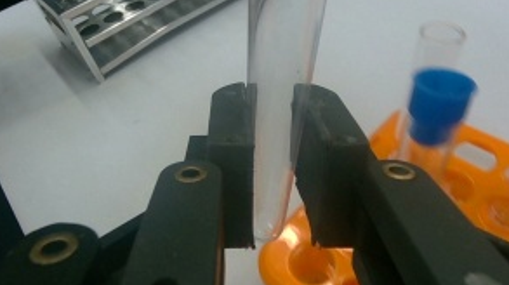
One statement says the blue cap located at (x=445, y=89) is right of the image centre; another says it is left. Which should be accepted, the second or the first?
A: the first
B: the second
A
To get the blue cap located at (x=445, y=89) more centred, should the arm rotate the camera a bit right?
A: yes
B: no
A
